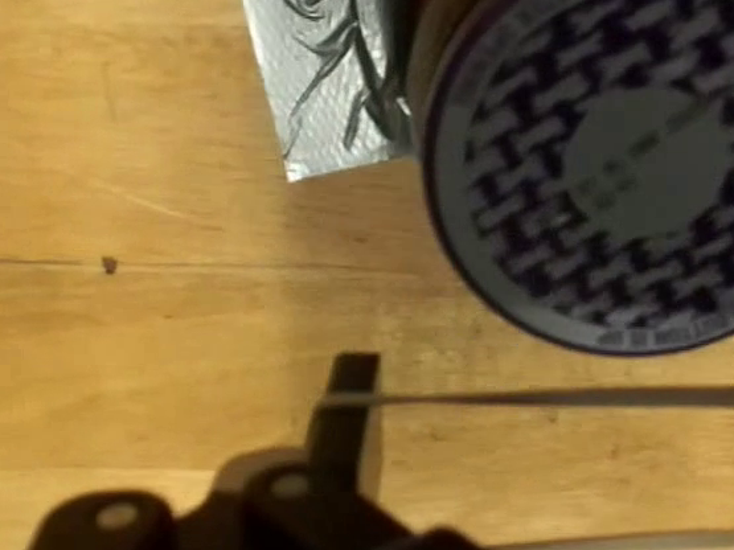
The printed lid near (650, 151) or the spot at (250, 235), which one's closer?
the printed lid near (650, 151)
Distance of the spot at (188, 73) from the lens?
27.3 cm
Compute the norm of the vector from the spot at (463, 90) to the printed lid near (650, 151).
2.8 cm
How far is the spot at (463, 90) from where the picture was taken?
13.3 cm
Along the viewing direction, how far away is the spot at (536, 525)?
33.4 cm
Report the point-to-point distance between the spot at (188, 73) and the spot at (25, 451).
14.5 cm
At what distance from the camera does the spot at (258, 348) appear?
31.1 cm
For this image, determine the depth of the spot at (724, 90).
12.9 cm
